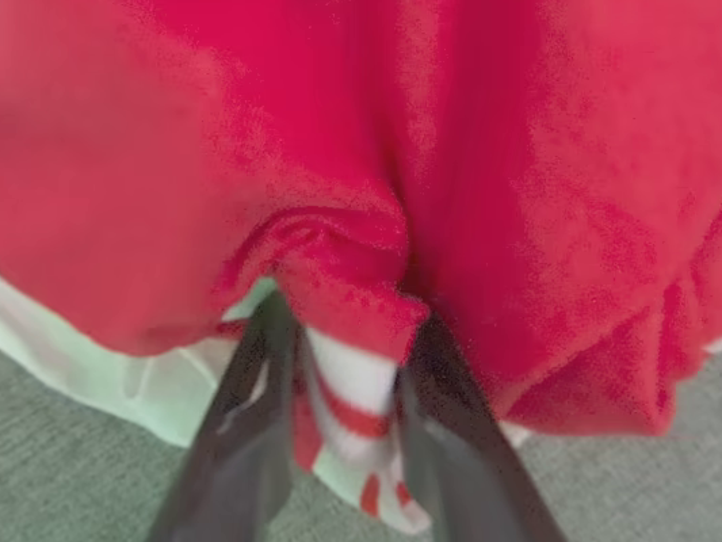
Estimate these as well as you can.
the spot at (58, 450) depth value - 4.6 inches.
distance from camera to the spot at (94, 460) - 4.6 inches.
the spot at (136, 514) camera range - 4.6 inches.
